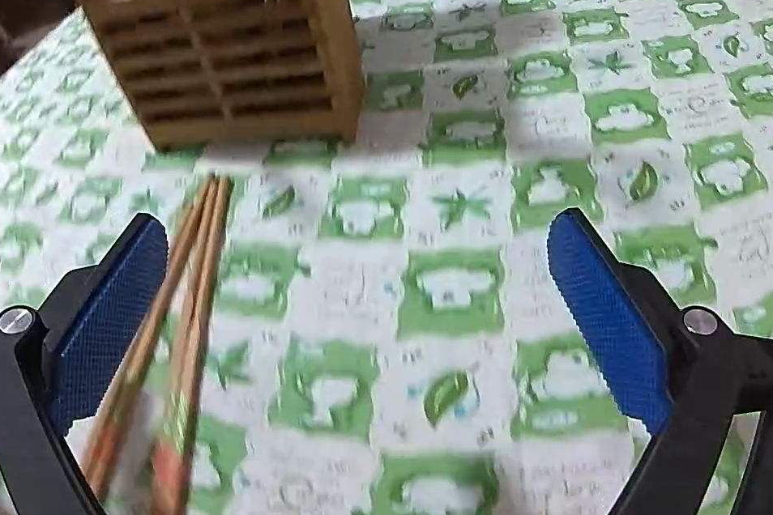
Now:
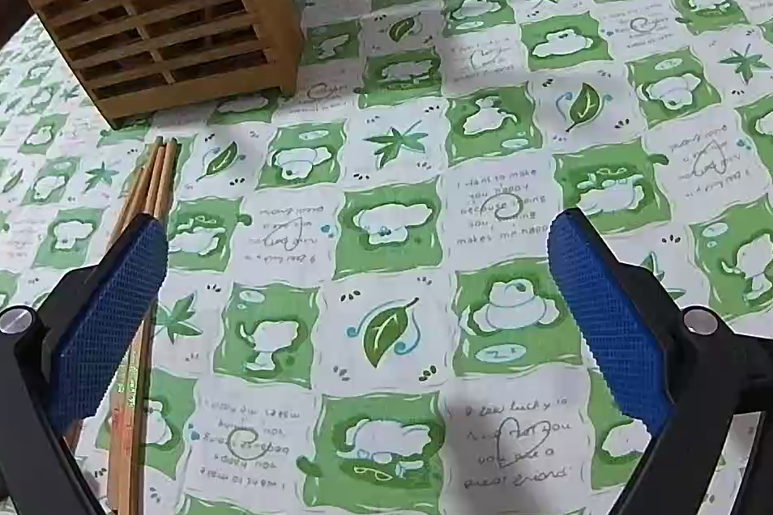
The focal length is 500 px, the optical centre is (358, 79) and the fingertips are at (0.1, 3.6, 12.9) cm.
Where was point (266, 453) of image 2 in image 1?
[320, 504]
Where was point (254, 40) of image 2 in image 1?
[321, 87]
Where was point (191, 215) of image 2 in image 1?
[246, 258]
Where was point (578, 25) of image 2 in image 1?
[640, 100]
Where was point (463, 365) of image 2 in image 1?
[519, 430]
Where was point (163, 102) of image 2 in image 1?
[215, 134]
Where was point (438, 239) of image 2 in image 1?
[501, 307]
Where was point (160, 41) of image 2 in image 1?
[222, 75]
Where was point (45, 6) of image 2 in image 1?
[103, 24]
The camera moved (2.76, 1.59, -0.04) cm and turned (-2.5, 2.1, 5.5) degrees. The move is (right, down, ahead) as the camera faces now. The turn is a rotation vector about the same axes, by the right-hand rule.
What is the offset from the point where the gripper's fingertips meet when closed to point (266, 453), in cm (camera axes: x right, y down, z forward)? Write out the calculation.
In image 1: (320, 504)
Lens distortion: too large to triangulate
Estimated depth ≈ 13.4 cm
Right of the camera ≈ -3.2 cm
Down from the camera ≈ 12.9 cm
From the fingertips = (right, down, depth) - fingertips = (-3.2, 12.9, 13.4) - (0.1, 3.6, 12.9) = (-3.3, 9.3, 0.5) cm
Would the fingertips close on that exact spot? no
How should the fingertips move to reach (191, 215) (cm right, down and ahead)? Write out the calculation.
In image 1: (246, 258)
Lens distortion: too large to triangulate
Estimated depth ≈ 23.2 cm
Right of the camera ≈ -8.3 cm
Down from the camera ≈ 6.8 cm
From the fingertips = (right, down, depth) - fingertips = (-8.3, 6.8, 23.2) - (0.1, 3.6, 12.9) = (-8.4, 3.2, 10.3) cm
Would the fingertips close on that exact spot? no
